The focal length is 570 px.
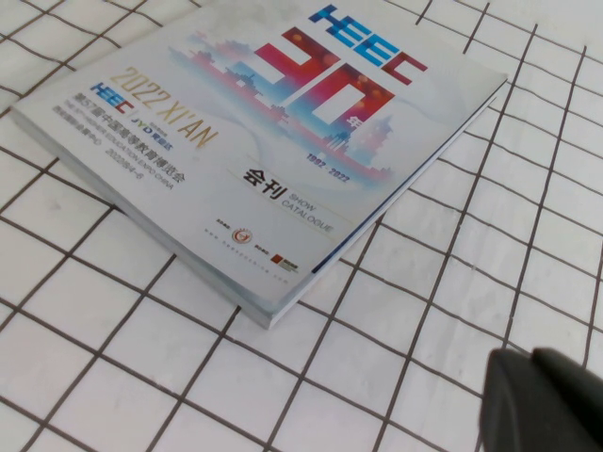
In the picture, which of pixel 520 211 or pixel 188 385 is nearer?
pixel 188 385

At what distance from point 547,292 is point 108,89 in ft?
0.99

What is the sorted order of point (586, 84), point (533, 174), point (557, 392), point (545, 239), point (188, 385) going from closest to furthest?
point (557, 392) → point (188, 385) → point (545, 239) → point (533, 174) → point (586, 84)

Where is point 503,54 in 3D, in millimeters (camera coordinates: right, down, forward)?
(172, -156, 488)

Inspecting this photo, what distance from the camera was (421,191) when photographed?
0.38 m

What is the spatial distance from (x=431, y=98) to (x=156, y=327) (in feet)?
0.85

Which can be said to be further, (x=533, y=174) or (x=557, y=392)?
(x=533, y=174)

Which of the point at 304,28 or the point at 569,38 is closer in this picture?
the point at 304,28

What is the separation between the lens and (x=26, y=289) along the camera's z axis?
0.29 meters

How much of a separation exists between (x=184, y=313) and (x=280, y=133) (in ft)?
0.45

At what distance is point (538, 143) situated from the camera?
43.1 centimetres

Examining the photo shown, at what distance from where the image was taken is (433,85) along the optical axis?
1.408 ft

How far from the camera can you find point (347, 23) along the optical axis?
45.5 cm

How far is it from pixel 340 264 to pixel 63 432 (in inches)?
6.62

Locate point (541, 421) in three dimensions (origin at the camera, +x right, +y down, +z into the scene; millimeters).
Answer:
(36, 27, 86)

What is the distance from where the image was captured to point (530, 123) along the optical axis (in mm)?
442

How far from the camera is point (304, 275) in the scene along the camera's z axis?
30.9cm

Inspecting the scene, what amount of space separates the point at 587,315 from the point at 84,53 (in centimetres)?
36.5

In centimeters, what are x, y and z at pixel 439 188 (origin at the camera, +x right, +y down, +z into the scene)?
(9.4, -3.4, 38.6)

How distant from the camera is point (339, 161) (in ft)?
1.21

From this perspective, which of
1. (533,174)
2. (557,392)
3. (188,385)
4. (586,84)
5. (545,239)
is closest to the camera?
(557,392)

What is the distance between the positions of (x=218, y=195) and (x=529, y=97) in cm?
27.7

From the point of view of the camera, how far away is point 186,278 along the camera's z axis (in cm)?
31.2
